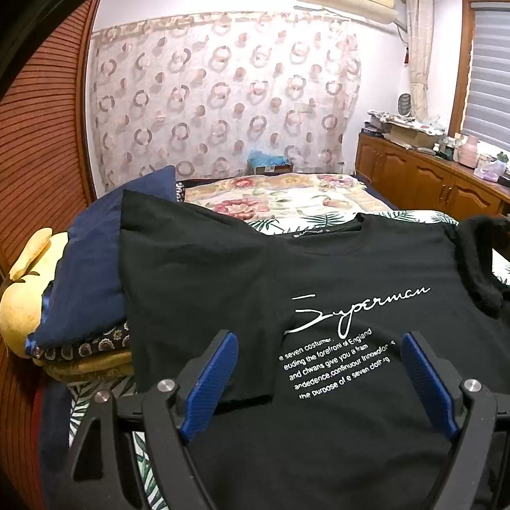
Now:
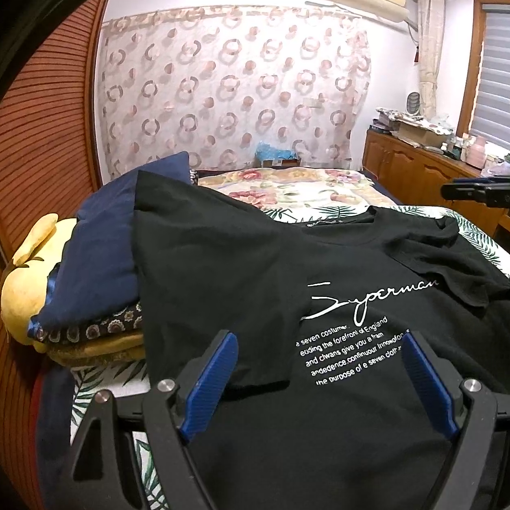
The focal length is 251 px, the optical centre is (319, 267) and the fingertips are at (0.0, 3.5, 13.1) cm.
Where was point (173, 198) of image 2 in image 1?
[156, 216]
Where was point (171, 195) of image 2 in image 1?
[154, 214]
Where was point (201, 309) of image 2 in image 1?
[186, 327]
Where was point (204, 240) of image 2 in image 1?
[188, 258]
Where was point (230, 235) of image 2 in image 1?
[214, 251]
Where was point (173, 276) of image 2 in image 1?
[157, 296]
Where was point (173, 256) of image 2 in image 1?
[157, 275]
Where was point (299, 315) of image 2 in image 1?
[283, 329]
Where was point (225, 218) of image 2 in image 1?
[209, 234]
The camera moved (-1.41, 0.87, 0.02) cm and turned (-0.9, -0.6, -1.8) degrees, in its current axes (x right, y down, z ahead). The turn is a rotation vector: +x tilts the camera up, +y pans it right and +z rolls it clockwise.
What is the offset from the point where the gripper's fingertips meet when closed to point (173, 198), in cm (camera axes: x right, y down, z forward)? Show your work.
Same point in image 1: (156, 216)
Lens distortion: too large to triangulate
Depth by eye ≈ 20.8 cm
Right of the camera ≈ -14.2 cm
Down from the camera ≈ -6.8 cm
Offset = (right, down, depth) - fingertips = (-14.2, -6.8, 20.8) - (0.0, 3.5, 13.1) = (-14.2, -10.3, 7.7) cm
Would closing now pinch that exact spot? no
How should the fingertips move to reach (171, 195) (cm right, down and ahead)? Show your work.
Same point in image 1: (154, 214)
Lens distortion: too large to triangulate
Depth by eye ≈ 20.7 cm
Right of the camera ≈ -14.5 cm
Down from the camera ≈ -7.0 cm
Offset = (right, down, depth) - fingertips = (-14.5, -7.0, 20.7) - (0.0, 3.5, 13.1) = (-14.5, -10.5, 7.6) cm
Would closing now pinch that exact spot? no
